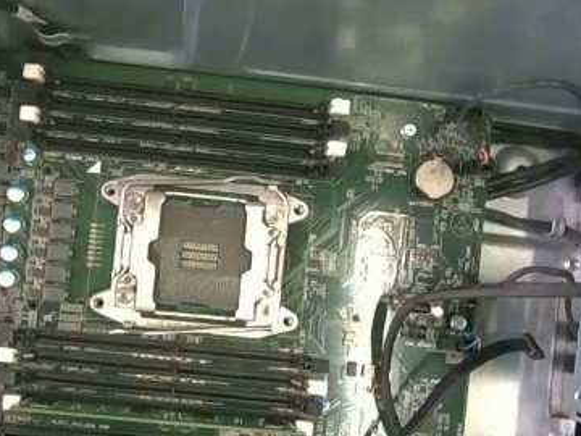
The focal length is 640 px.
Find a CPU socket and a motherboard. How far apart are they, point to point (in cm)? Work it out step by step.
CPU socket: pixel (202, 244), depth ≈ 31.7 cm
Motherboard: pixel (133, 265), depth ≈ 31.1 cm
Gap across the image ≈ 3.5 cm
Depth gap = 31.7 - 31.1 = 0.6 cm
Straight-line distance = √(gap across the image² + depth gap²) = √(3.5² + 0.6²) = 3.6 cm
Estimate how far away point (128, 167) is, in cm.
31.9
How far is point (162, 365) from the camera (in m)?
0.313
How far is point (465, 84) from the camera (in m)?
0.302
